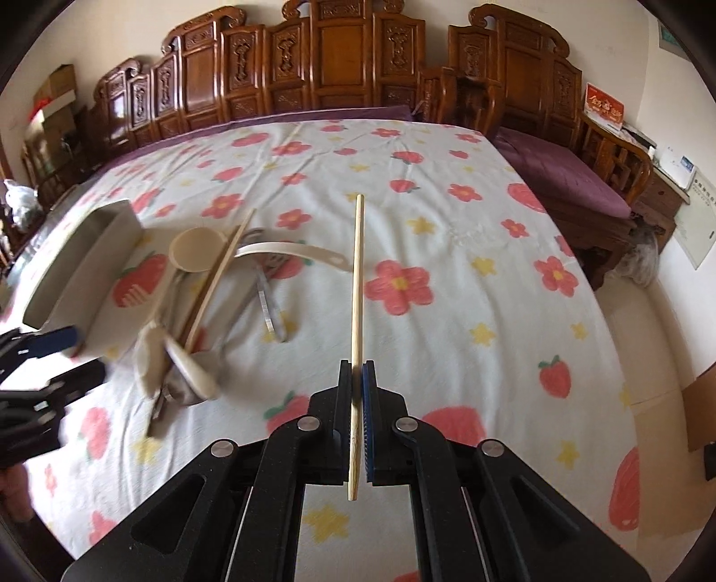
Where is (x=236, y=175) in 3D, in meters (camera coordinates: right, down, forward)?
(-0.181, -0.191, 0.356)

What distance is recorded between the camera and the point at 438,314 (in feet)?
0.660

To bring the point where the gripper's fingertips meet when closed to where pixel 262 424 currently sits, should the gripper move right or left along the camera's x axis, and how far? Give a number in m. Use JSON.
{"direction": "left", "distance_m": 0.059}

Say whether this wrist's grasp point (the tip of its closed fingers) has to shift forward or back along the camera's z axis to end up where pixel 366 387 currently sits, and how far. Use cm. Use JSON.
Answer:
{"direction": "back", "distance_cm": 2.9}

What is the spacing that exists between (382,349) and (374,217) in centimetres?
14.9

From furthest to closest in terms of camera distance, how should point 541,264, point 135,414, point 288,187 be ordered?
point 288,187 > point 541,264 > point 135,414

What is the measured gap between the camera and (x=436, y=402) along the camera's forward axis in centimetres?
16.1

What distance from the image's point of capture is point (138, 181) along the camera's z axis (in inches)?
16.20

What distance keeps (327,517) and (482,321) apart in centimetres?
17.3

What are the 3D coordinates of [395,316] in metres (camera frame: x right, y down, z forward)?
(0.029, 0.010, 0.200)

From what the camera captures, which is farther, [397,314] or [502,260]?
[502,260]

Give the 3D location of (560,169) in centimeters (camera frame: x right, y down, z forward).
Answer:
(63.1, -41.2, 60.6)

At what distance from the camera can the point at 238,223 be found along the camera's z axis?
0.276 m

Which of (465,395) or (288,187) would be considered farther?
(288,187)

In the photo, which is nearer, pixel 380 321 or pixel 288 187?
pixel 380 321

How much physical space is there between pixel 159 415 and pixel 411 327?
0.198 metres

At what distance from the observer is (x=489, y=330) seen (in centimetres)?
19.1

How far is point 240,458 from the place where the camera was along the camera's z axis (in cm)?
6.5

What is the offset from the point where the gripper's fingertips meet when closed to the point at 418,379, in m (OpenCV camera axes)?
(0.039, 0.013, 0.042)

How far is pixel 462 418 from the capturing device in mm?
153

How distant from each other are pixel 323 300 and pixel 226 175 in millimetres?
298

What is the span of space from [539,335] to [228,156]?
526 mm

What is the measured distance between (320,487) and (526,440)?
13.3 cm

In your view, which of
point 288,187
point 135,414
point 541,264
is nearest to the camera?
point 135,414

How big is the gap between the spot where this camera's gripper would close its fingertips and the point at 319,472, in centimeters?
6.6

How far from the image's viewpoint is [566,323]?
192 mm

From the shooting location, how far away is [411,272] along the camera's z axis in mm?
227
